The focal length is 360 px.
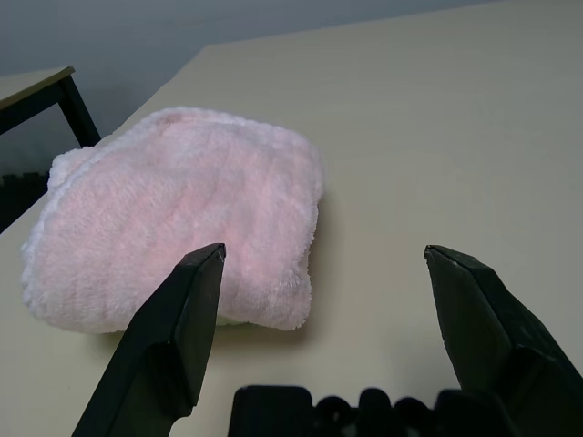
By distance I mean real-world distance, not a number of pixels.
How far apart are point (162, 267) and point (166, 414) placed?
7.4 cm

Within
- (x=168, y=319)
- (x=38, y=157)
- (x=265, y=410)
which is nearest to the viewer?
(x=265, y=410)

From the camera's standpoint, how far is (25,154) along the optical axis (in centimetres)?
168.6

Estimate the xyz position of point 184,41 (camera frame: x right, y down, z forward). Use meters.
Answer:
(-0.358, -0.603, 1.189)

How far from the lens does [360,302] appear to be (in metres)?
0.203

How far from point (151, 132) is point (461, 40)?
0.632 m

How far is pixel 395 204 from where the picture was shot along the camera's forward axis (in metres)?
0.272

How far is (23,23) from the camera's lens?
124.1cm

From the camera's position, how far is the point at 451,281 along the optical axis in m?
0.099

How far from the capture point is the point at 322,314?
200 millimetres

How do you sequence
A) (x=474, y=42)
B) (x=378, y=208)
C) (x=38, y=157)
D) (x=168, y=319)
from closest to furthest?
(x=168, y=319), (x=378, y=208), (x=474, y=42), (x=38, y=157)

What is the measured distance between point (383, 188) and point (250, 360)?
17.5 centimetres

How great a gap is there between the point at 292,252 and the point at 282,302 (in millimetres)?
22

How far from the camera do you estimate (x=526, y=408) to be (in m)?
0.071

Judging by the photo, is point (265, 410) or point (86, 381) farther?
point (86, 381)

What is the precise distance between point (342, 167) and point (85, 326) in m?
0.242

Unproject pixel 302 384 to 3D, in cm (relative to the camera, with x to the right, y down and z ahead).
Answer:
(0.5, 7.8, 16.9)

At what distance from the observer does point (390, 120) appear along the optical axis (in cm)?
39.9

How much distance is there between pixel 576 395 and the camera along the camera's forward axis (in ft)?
0.201

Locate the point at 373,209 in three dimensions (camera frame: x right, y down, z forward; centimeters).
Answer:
(6.2, -0.8, 27.2)

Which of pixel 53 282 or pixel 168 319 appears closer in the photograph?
pixel 168 319

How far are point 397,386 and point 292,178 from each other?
0.115m

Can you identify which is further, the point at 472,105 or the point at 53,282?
the point at 472,105
